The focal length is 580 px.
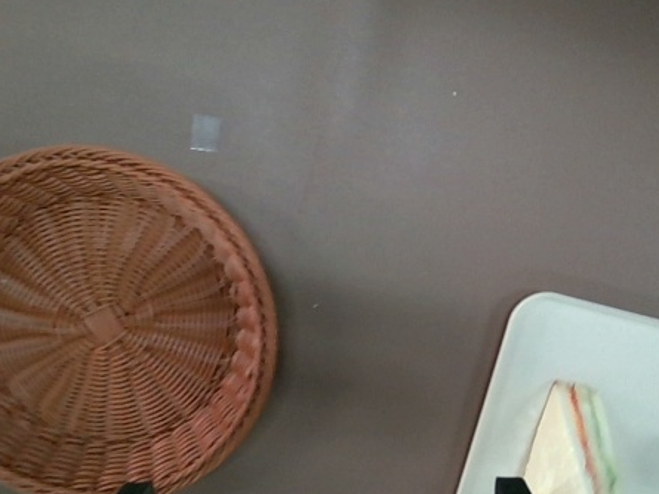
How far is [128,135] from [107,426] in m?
0.256

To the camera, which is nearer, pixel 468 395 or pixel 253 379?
pixel 253 379

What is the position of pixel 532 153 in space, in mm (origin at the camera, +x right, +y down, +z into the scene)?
(181, -84, 506)

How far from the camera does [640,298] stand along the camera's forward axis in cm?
51.7

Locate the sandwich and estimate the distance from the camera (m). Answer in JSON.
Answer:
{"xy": [581, 463], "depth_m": 0.466}

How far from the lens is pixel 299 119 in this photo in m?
0.503

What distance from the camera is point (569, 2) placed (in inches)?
19.49

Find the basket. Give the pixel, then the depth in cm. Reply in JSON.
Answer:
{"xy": [86, 323], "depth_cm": 50.3}

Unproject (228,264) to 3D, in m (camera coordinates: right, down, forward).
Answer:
(-0.084, 0.015, 0.486)

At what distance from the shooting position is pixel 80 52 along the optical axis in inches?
19.65

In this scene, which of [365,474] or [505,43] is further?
[365,474]

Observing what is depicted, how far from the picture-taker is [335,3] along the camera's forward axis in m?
0.496

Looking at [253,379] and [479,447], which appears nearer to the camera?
[253,379]

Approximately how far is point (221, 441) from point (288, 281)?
0.479 ft

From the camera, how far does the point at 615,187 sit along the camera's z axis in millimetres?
508

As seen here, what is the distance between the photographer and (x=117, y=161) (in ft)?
1.472

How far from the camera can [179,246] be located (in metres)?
0.498

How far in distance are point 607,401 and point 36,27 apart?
60.5 cm

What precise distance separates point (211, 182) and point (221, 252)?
64 mm
